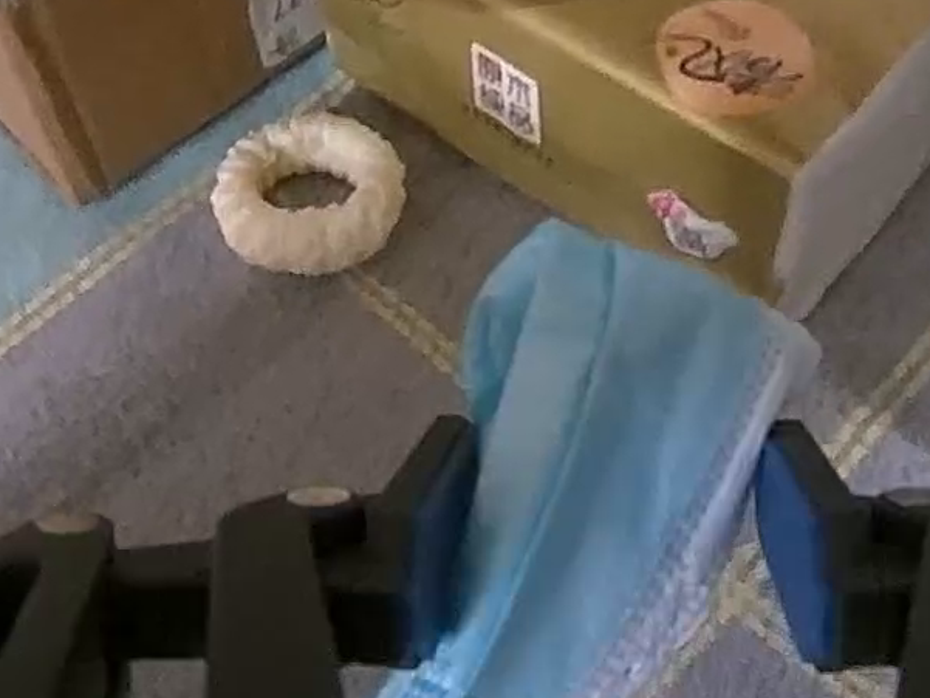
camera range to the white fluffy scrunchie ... 0.24 m
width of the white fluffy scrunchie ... 0.04 m
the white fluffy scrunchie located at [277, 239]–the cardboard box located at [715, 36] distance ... 0.10 m
